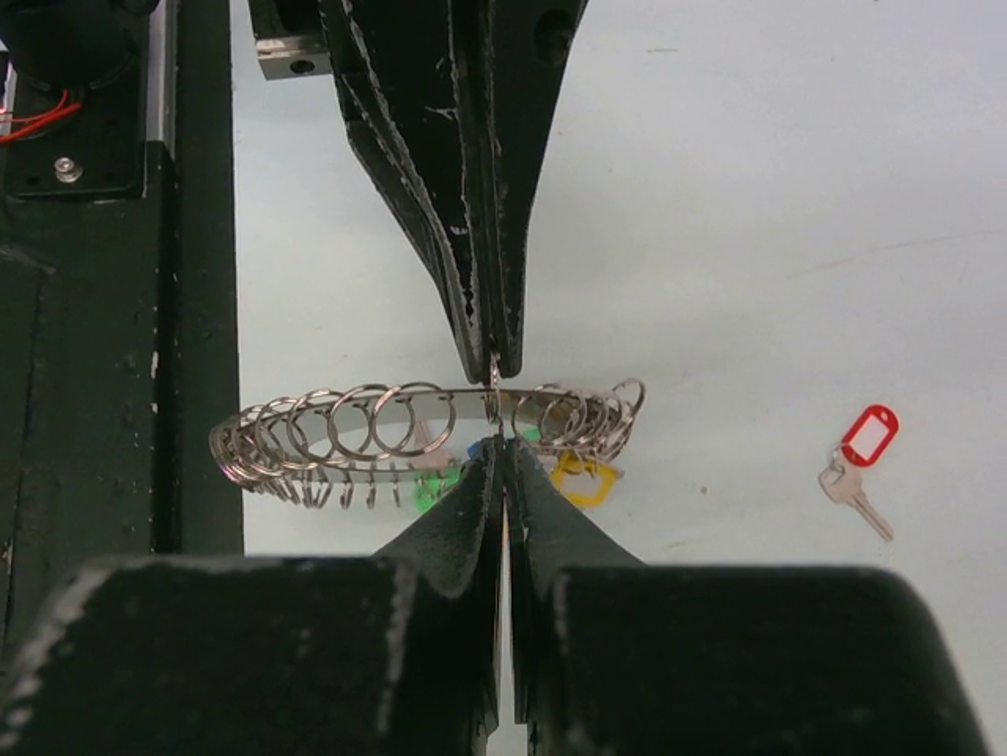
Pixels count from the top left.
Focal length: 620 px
In this image, the depth of the red-tagged key is roughly 37 cm.
Edge to edge, the red-tagged key spans 2 cm.
